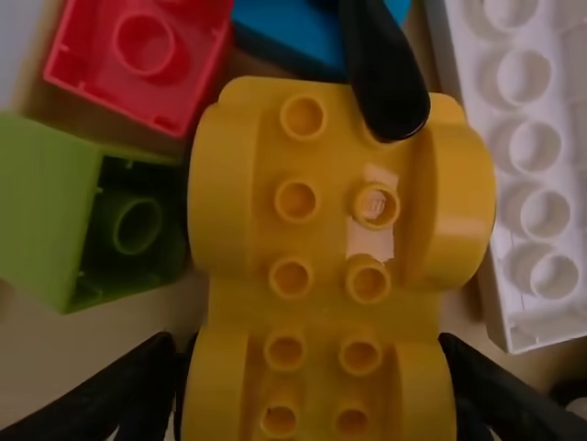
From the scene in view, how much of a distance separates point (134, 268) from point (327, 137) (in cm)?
5.4

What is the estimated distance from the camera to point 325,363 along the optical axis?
3.08 inches

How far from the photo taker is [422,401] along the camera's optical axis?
0.226 feet

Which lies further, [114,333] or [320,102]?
[114,333]

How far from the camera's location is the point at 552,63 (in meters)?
0.08

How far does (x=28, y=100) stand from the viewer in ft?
0.26

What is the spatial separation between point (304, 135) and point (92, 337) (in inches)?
3.31

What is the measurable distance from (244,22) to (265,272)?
51 millimetres

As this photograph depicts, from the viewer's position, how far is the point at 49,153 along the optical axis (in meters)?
0.07

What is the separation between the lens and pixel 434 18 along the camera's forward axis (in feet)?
0.28

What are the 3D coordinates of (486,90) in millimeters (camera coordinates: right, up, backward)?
(44, 31, -83)

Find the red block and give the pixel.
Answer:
(137, 56)

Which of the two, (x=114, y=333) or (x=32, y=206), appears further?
(x=114, y=333)

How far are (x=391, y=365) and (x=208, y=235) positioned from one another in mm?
48

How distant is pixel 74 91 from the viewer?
7.8 cm

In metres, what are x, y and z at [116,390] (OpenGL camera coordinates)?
(-0.033, -0.029, -0.063)

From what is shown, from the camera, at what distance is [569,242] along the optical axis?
89 mm

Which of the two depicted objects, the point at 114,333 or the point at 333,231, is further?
the point at 114,333
